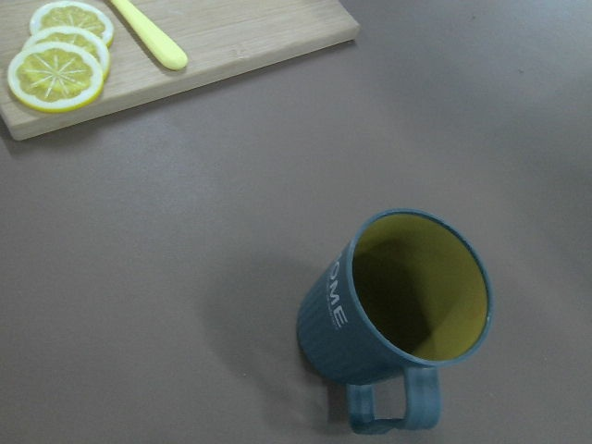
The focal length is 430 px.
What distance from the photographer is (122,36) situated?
0.338 m

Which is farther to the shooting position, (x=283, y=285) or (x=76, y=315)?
(x=283, y=285)

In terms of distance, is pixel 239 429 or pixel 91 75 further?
pixel 91 75

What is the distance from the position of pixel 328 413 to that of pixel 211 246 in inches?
5.21

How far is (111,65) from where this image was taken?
0.323 metres

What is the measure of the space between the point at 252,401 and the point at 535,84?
48.5cm

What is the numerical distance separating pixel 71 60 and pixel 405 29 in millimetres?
353

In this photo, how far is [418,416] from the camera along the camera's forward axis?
195 mm

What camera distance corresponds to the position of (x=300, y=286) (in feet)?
0.988

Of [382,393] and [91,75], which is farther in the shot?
[91,75]

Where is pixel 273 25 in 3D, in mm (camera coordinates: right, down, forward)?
(-21, -185, 399)

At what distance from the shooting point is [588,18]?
2.108ft

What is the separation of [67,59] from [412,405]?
1.019ft

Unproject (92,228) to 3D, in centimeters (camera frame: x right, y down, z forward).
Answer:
(-13.2, 0.3, 27.8)

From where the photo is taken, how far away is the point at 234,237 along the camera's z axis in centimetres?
30.5

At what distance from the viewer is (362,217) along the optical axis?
345 millimetres

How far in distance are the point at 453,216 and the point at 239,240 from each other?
0.191 m

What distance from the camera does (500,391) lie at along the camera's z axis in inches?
12.07

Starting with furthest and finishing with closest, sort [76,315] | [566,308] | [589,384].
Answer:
[566,308]
[589,384]
[76,315]

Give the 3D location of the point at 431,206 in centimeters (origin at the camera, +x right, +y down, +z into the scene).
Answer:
(11.7, -1.5, 37.2)

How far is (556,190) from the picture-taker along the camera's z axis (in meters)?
0.430

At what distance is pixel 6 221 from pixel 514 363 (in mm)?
363

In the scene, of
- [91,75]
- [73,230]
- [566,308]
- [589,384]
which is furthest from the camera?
[566,308]
